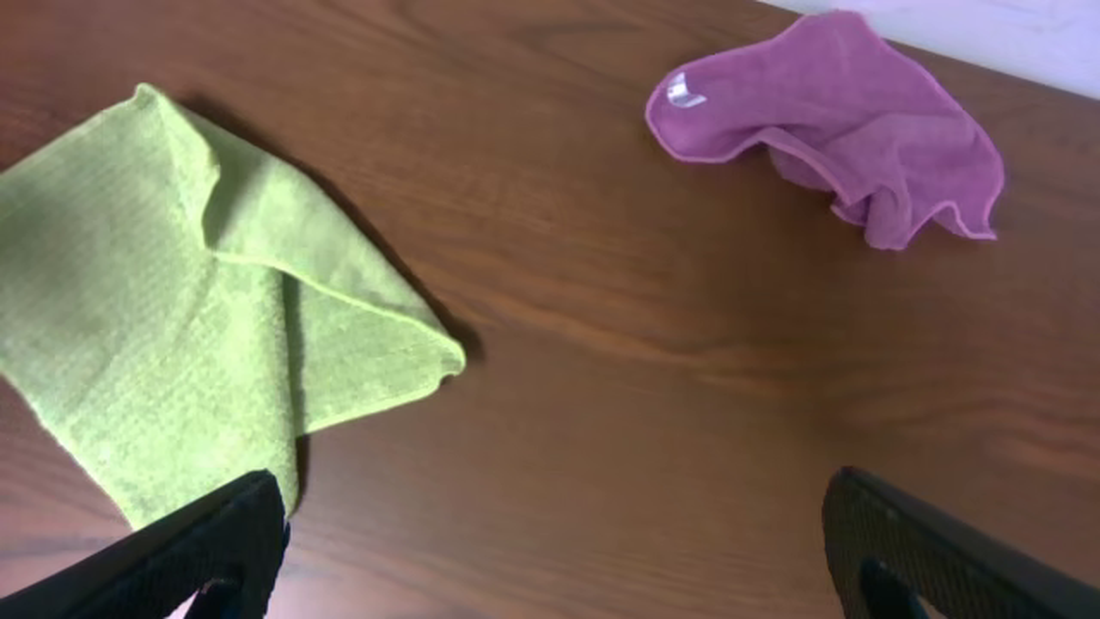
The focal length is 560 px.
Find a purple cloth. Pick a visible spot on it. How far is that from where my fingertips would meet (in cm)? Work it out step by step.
Where the fingertips would meet: pixel (543, 511), depth ≈ 9.5 cm
Purple cloth: pixel (818, 93), depth ≈ 44.7 cm
Forward = object depth − fingertip depth = 44.7 − 9.5 = 35.2 cm
Right of the fingertips ≈ 22.1 cm
Down from the fingertips ≈ -20.7 cm
Distance = √(forward² + right² + down²) = √(35.2² + 22.1² + (-20.7)²) = 46.4 cm
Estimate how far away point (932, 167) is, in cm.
43.0
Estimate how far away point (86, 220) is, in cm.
38.1
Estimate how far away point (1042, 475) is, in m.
0.41
